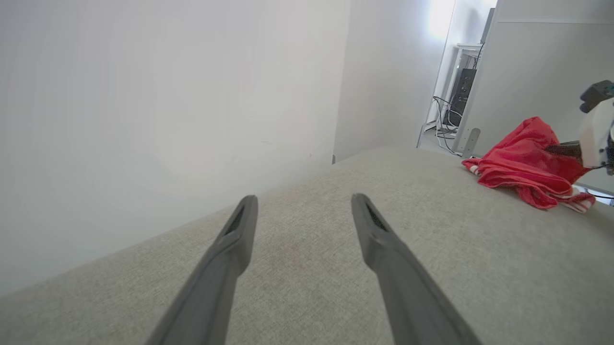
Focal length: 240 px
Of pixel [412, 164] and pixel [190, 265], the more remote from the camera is pixel [412, 164].
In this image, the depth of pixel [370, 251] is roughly 81mm.
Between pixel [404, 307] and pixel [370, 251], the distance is 22mm.
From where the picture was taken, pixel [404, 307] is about 61mm away.
